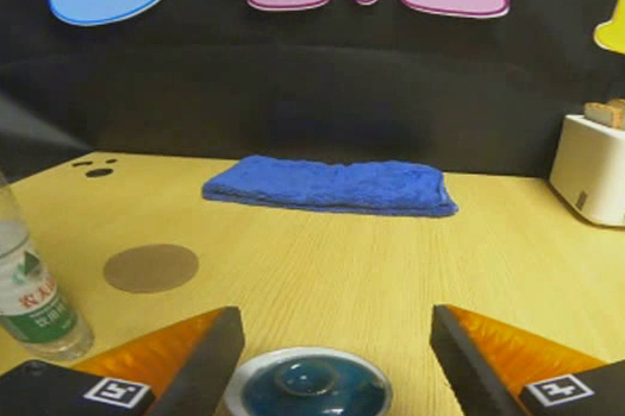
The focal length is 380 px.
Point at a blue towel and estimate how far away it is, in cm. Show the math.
Pixel: (379, 187)
Edges: (209, 180), (446, 190)
Size in the image = √((446 − 209)² + (190 − 180)²) = 237 px
Physical size ≈ 35.7 cm
Distance from the camera = focal length × physical size ÷ size in the image = 380 × 35.7 ÷ 237 = 57.2 cm
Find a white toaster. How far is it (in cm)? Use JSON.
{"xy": [612, 169], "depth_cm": 42.3}
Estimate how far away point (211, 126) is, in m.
0.671
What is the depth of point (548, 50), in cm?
53.5
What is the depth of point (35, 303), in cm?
19.2
